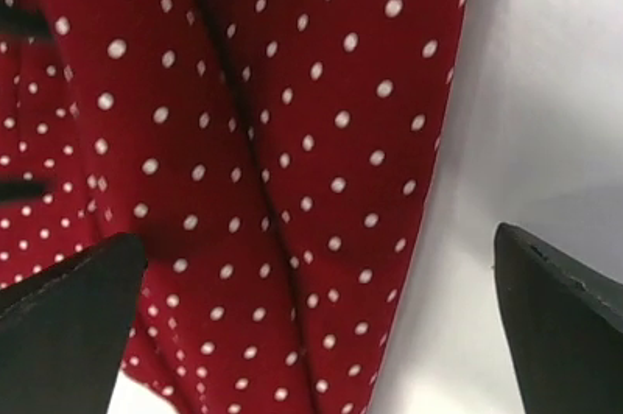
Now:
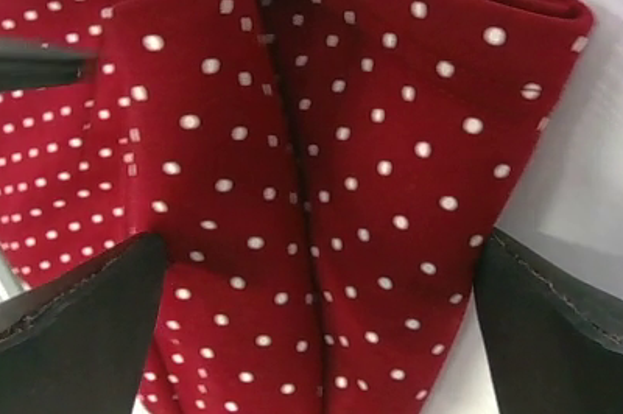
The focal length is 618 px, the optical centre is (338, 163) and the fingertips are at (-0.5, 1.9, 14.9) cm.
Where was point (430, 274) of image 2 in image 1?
[380, 165]
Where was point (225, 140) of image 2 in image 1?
[155, 67]
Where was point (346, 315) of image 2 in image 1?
[305, 231]
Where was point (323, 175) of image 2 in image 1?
[259, 95]
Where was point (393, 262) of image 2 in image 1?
[341, 162]
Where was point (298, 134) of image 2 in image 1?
[229, 61]
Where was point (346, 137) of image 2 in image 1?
[275, 52]
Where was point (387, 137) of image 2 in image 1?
[314, 41]
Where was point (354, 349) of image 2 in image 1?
[317, 264]
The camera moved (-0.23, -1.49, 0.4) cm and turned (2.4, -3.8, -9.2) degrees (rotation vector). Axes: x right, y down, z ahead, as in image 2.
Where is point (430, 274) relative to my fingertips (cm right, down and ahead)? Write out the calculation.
In image 1: (380, 165)
Lens distortion: small
Without the rotation = (380, 165) rotated by (-2.4, 3.8, 9.2) degrees = (418, 201)
Parallax in y = 201 - 274 = -73 px
Pixels from centre = 201 - 163 = 38 px
Depth = (focal length * move down - pixels from centre * move ahead) / parallax = (618 * (-1.49) - 38 * 0.4) / (-73) = (-920.82 - 15.2) / (-73) = -936.02 / (-73) = 12.8 cm
Right of the camera = (x - centre x) * depth / focal length = (430 - 338) * 12.8 / 618 = 1.9 cm
Down from the camera = (y - centre y) * depth / focal length = (274 - 163) * 12.8 / 618 = 2.3 cm
From the fingertips = (right, down, depth) - fingertips = (1.9, 2.3, 12.8) - (-0.5, 1.9, 14.9) = (2.4, 0.4, -2.1) cm
Between the fingers? maybe
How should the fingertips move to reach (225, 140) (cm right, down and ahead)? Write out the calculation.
In image 1: (155, 67)
Lens distortion: small
Without the rotation = (155, 67) rotated by (-2.4, 3.8, 9.2) degrees = (215, 71)
Parallax in y = 71 - 140 = -69 px
Pixels from centre = 71 - 163 = -92 px
Depth = (focal length * move down - pixels from centre * move ahead) / parallax = (618 * (-1.49) - (-92) * 0.4) / (-69) = (-920.82 - (-36.8)) / (-69) = -884.02 / (-69) = 12.8 cm
Right of the camera = (x - centre x) * depth / focal length = (225 - 338) * 12.8 / 618 = -2.3 cm
Down from the camera = (y - centre y) * depth / focal length = (140 - 163) * 12.8 / 618 = -0.5 cm
From the fingertips = (right, down, depth) - fingertips = (-2.3, -0.5, 12.8) - (-0.5, 1.9, 14.9) = (-1.8, -2.4, -2.1) cm
Between the fingers? no
